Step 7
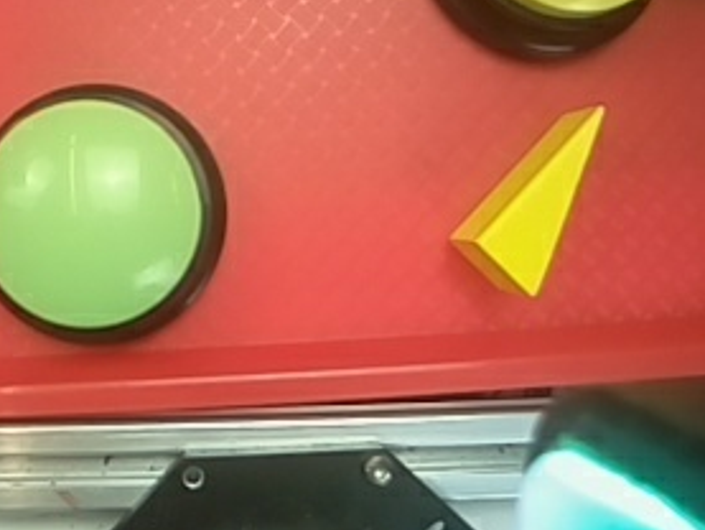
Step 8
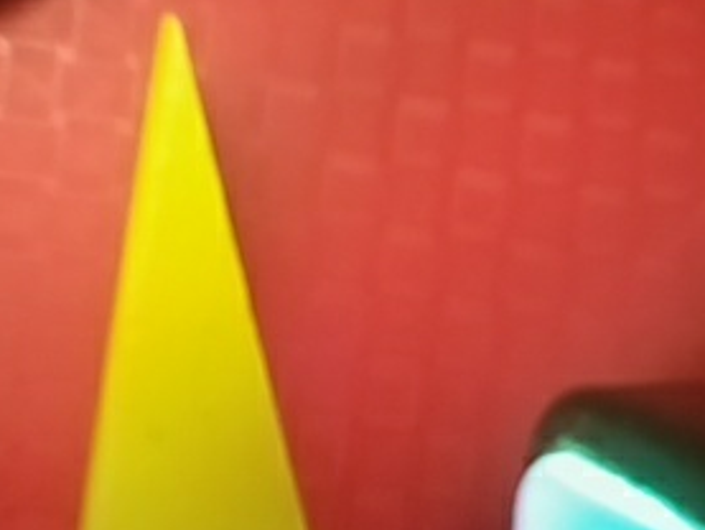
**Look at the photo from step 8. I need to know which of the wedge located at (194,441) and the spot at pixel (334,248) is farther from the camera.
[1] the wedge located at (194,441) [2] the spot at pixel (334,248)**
[2] the spot at pixel (334,248)

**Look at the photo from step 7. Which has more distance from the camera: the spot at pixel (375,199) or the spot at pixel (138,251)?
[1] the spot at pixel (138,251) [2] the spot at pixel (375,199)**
[2] the spot at pixel (375,199)

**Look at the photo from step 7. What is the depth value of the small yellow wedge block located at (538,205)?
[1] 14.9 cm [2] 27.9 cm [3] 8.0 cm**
[2] 27.9 cm

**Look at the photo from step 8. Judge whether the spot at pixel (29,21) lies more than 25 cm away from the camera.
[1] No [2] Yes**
[1] No

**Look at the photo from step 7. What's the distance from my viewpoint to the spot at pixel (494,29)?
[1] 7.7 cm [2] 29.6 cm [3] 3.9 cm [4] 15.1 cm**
[2] 29.6 cm

